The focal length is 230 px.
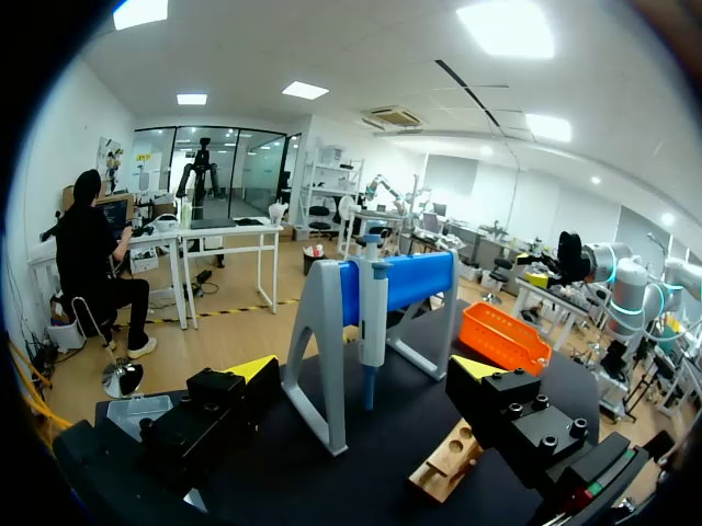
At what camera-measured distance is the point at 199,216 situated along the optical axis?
2260 millimetres

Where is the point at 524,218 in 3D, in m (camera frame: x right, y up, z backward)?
(3.587, 1.237, -4.135)

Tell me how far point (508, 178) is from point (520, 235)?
1356 mm

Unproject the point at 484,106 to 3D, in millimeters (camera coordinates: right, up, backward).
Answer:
(1587, 2189, -2134)

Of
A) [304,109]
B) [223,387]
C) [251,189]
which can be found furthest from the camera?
[251,189]

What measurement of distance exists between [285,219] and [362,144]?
253.6 centimetres

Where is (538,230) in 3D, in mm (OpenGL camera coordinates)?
(3789, 948, -3923)

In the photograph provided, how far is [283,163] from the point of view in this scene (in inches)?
202.77

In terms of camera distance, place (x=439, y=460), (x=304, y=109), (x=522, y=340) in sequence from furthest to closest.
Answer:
1. (x=304, y=109)
2. (x=522, y=340)
3. (x=439, y=460)

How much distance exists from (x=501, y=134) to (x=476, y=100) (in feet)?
3.85

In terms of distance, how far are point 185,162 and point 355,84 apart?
4089 mm

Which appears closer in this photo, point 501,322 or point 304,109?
point 501,322

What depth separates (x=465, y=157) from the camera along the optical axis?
4.85 metres

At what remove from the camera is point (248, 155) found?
4580 mm

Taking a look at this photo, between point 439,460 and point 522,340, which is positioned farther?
point 522,340

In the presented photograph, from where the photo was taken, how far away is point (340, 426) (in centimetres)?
26.1

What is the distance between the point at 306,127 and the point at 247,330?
4.34 metres

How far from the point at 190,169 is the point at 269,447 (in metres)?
3.01

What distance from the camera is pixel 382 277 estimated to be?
0.774ft

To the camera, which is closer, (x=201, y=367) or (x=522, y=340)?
(x=522, y=340)

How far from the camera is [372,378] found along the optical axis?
264 millimetres

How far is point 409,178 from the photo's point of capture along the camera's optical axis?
6.05 metres

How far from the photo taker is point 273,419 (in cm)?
30.6
